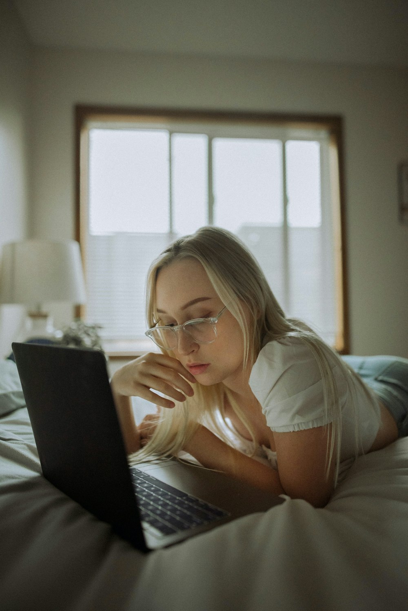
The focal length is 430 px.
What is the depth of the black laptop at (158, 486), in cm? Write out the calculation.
Edge pixels: (12, 344), (229, 521)
True size ≈ 38.1 cm
Size in pixels = sqrt((229 - 12)^2 + (521 - 344)^2) = 280 px
Depth = focal length * true size / size in pixels = 430 * 38.1 / 280 = 58.5 cm
